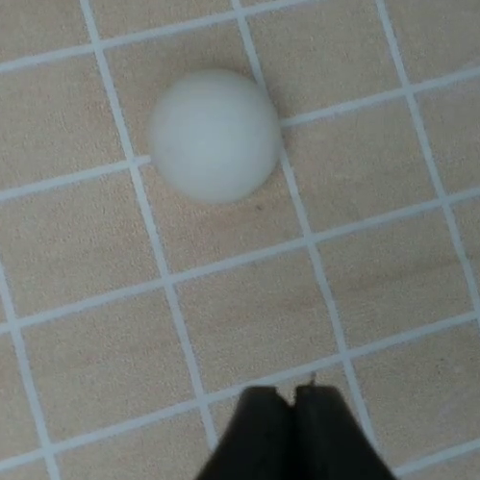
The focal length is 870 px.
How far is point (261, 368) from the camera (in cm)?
27.3
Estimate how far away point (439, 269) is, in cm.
28.6
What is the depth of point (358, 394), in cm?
27.7
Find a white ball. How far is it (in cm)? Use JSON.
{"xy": [214, 125], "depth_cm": 24.7}
